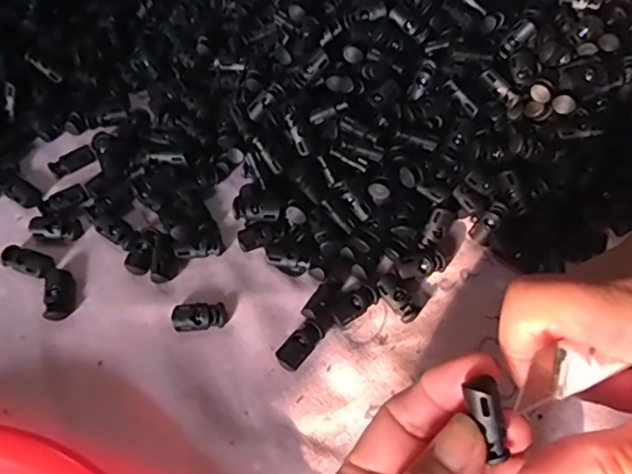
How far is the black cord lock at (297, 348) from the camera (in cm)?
29.0
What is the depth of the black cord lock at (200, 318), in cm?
29.8
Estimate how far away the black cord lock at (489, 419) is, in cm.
18.5
